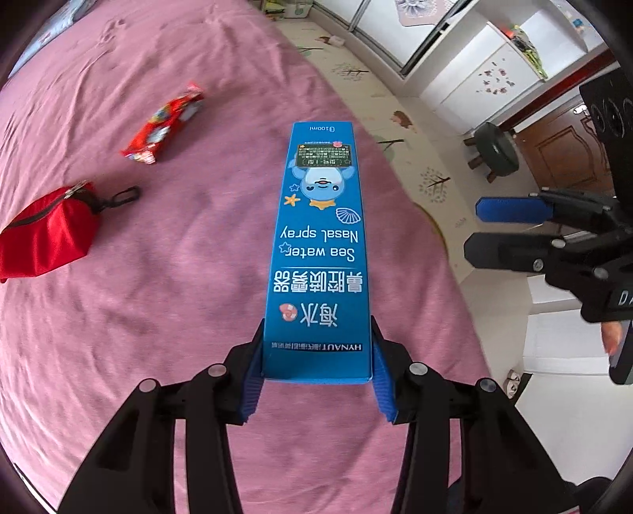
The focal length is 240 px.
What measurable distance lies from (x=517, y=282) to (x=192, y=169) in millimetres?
1658

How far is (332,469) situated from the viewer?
0.564 feet

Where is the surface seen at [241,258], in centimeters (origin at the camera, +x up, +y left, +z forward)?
(0.5, 6.3, 19.4)

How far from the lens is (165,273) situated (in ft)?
0.57

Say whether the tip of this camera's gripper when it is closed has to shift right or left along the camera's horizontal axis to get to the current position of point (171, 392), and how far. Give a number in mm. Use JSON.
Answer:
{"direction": "left", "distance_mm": 51}

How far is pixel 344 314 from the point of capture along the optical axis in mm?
101

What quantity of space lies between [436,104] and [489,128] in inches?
13.77

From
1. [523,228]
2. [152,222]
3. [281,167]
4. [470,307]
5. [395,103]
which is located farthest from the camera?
[523,228]

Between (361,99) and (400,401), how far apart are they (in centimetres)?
125.3

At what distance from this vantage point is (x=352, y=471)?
0.576ft

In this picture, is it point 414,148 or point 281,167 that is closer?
point 281,167

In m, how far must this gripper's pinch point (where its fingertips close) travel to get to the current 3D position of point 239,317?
0.08

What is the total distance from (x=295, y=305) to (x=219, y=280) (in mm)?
109

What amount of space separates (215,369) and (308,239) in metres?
0.07

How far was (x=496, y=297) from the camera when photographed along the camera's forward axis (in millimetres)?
1032

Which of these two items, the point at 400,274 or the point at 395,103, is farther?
the point at 395,103

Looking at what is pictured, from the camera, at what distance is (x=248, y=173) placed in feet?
0.69

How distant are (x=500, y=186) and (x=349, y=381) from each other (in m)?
1.77

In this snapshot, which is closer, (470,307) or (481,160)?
(470,307)

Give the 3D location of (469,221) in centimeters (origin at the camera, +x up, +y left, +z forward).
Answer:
(21.3, -74.9, 102.4)

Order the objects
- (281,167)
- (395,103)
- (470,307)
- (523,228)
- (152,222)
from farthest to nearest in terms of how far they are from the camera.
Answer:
(523,228)
(395,103)
(470,307)
(281,167)
(152,222)

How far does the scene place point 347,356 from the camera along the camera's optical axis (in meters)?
0.09

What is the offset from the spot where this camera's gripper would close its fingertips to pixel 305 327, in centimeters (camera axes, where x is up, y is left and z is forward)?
(0.9, 0.5, -3.2)

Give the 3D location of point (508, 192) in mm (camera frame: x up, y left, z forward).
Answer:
(505, -1345, 1271)

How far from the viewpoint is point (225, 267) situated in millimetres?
189

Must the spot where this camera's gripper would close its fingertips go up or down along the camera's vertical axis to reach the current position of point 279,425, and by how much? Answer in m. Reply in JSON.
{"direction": "down", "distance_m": 0.102}

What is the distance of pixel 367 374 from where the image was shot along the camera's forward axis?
0.297 feet
